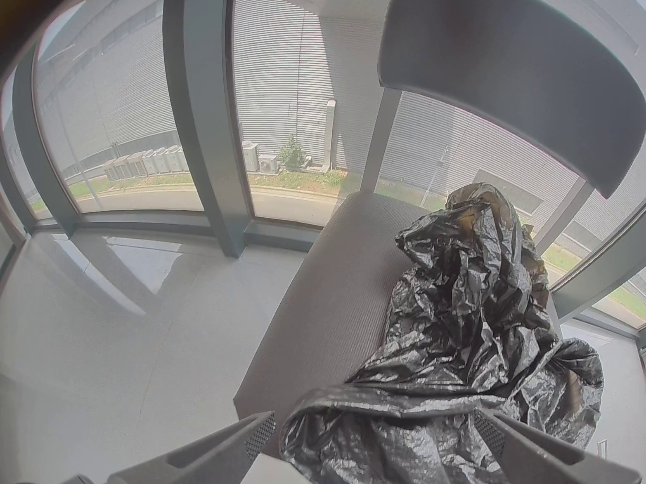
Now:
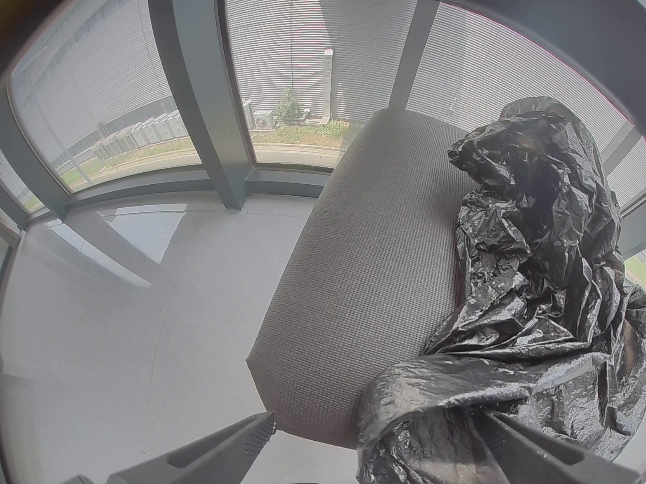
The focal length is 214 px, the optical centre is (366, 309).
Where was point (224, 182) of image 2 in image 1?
[224, 232]
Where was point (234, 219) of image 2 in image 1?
[232, 266]
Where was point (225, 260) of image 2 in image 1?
[221, 304]
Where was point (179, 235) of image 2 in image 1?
[180, 275]
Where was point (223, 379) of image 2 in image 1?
[210, 415]
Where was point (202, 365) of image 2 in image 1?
[192, 399]
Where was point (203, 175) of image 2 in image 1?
[205, 221]
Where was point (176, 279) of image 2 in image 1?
[174, 317]
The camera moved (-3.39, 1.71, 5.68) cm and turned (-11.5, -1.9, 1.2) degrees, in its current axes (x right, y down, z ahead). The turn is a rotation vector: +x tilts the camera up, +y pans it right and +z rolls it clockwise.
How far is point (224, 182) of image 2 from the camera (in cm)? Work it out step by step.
Match in image 1: (224, 232)
Lens distortion: too large to triangulate
Depth ≈ 50.0 cm
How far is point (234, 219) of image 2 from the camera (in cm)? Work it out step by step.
Match in image 1: (232, 266)
Lens distortion: too large to triangulate
Depth ≈ 60.7 cm
